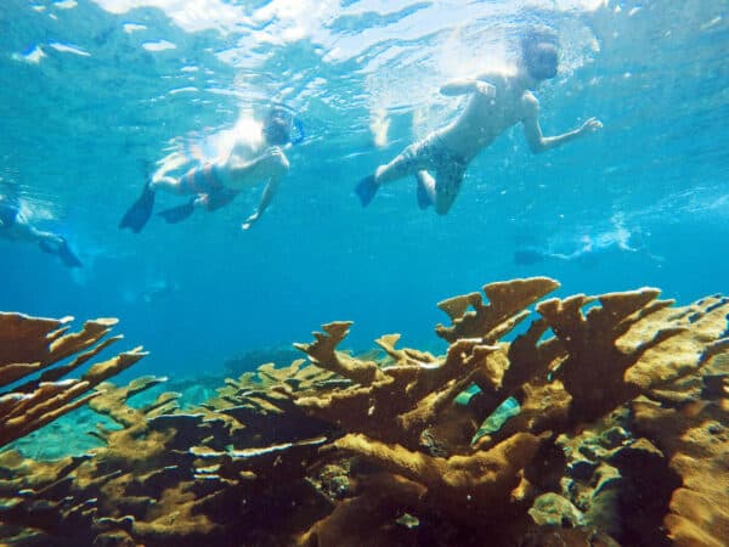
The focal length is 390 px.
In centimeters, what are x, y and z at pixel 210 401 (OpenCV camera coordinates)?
(-145, 121, 365)

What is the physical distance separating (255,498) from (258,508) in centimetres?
6

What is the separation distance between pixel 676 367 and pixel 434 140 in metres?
8.10

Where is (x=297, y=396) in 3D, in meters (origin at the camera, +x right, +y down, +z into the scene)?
(-0.43, 0.79, 2.48)

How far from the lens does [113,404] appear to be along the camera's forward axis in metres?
3.47

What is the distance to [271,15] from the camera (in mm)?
10875

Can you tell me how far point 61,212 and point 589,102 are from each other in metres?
32.7

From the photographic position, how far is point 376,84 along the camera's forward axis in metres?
14.6

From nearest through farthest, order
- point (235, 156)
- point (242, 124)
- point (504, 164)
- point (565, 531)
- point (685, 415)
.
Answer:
point (565, 531), point (685, 415), point (235, 156), point (242, 124), point (504, 164)

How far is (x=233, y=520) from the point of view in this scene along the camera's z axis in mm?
2346

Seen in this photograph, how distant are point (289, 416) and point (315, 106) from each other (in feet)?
51.1

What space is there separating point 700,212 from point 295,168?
37.9m

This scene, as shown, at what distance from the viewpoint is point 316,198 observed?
97.2 ft

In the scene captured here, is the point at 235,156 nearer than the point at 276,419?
No

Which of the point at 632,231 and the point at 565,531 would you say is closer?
the point at 565,531

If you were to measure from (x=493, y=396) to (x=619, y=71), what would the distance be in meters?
16.4

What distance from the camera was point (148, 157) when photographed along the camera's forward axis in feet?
65.0

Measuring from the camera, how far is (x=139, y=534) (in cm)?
235

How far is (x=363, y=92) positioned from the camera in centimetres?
1520

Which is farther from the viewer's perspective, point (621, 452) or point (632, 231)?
point (632, 231)

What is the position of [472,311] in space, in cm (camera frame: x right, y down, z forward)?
(63, 23, 228)

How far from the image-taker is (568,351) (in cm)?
201

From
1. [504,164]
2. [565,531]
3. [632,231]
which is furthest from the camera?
[632,231]
